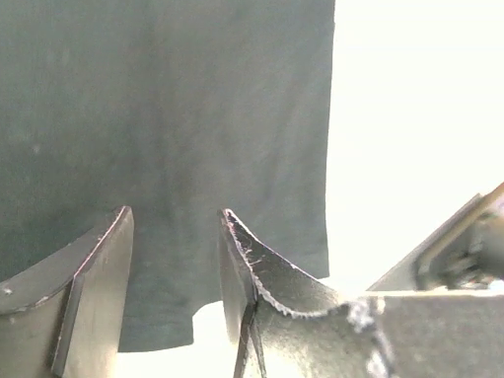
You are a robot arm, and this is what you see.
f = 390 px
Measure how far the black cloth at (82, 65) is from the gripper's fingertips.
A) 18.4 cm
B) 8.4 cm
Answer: B)
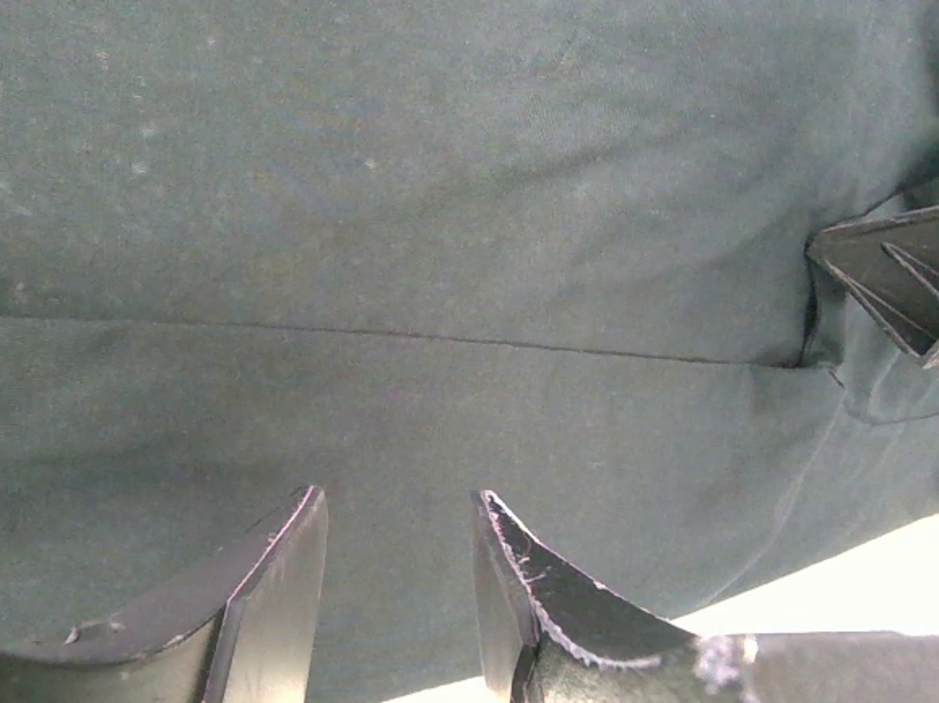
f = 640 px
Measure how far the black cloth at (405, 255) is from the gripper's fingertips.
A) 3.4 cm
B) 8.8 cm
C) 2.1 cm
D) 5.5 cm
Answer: B)
